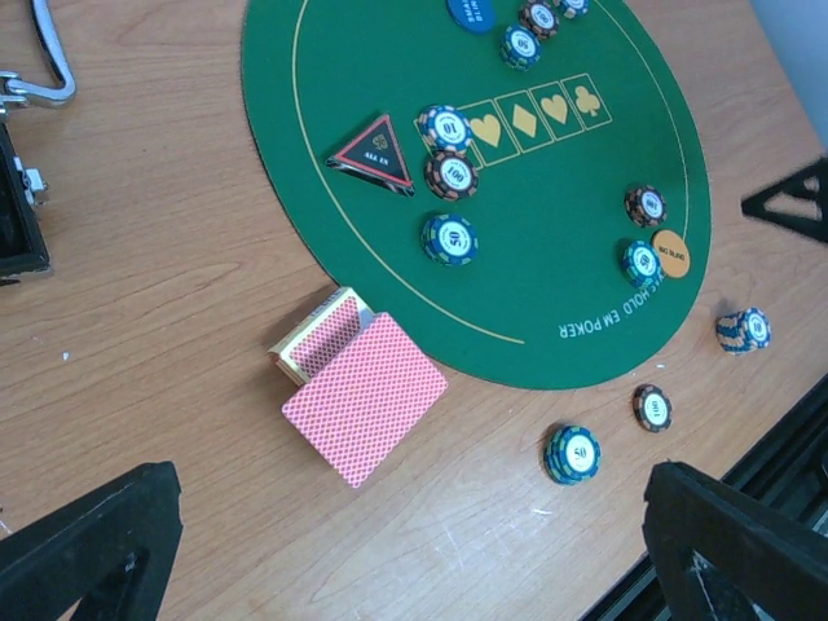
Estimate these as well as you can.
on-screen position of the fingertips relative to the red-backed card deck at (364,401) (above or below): below
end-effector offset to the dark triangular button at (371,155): 30 mm to the left / 21 mm up / 310 mm forward
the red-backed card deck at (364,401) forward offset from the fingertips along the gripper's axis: 178 mm
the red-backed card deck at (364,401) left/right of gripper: left
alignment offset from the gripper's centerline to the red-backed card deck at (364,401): 28 mm to the left / 102 mm down
